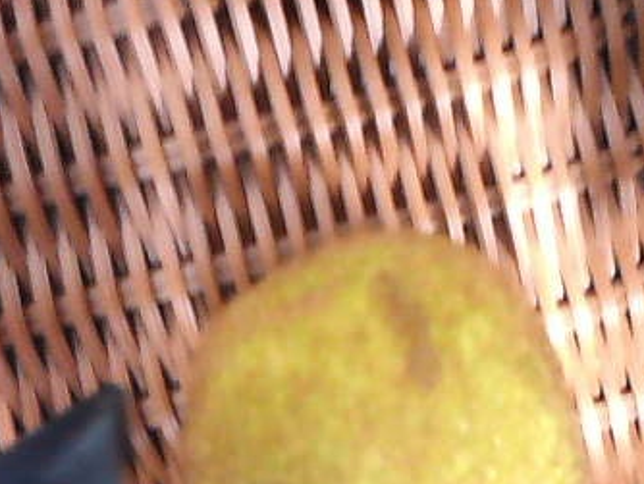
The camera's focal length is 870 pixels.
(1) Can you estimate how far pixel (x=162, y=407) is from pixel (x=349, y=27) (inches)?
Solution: It comes to 2.9 in.
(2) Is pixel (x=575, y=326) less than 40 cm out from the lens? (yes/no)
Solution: yes
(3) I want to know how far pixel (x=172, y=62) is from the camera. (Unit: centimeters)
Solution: 14.5 cm.
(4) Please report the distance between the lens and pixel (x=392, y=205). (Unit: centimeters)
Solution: 15.1 cm from the camera.
